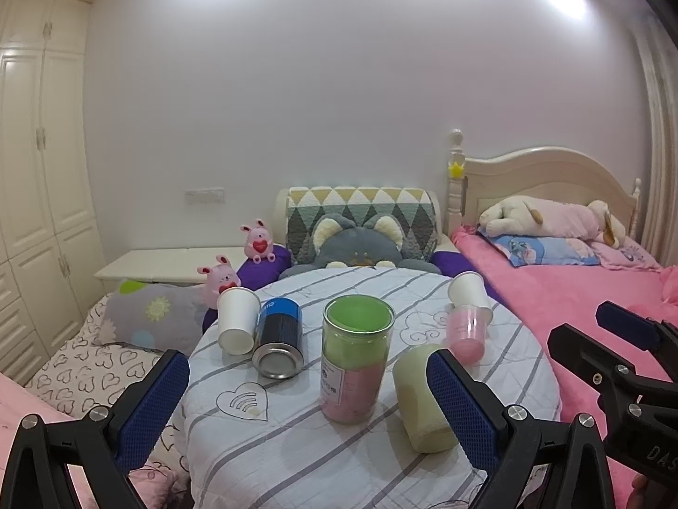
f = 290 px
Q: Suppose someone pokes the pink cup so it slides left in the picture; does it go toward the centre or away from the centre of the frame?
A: toward the centre
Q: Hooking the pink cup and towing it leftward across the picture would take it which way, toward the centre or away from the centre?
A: toward the centre
